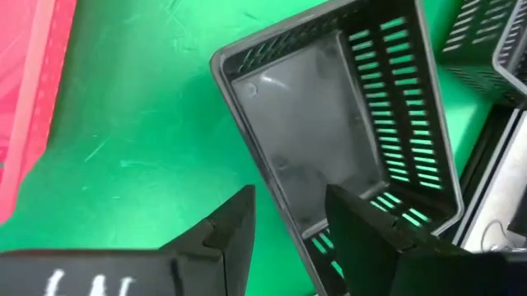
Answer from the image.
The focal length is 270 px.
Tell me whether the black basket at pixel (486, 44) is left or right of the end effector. right
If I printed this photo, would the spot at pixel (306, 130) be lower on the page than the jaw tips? no
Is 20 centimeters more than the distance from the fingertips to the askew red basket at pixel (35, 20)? yes
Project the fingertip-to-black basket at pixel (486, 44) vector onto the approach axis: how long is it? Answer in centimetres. 8.2
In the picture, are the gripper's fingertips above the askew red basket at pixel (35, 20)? no
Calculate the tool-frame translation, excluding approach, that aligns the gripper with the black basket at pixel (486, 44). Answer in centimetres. right 12.8 / up 5.9
